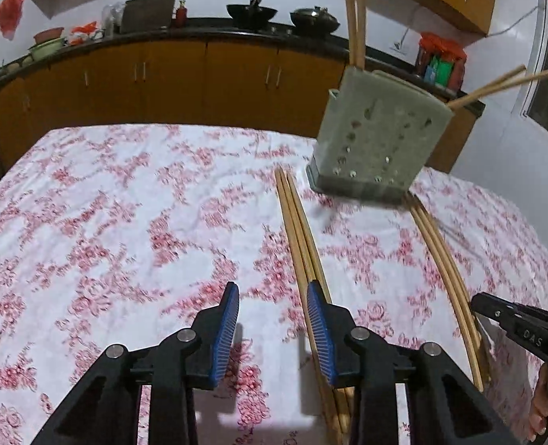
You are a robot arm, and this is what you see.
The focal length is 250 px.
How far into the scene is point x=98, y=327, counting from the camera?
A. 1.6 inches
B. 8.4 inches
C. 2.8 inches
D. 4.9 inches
D
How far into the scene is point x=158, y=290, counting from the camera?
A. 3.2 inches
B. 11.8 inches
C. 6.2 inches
C
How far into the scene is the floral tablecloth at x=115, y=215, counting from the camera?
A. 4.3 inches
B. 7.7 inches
B
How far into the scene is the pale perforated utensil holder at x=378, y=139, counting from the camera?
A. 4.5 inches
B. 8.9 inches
B
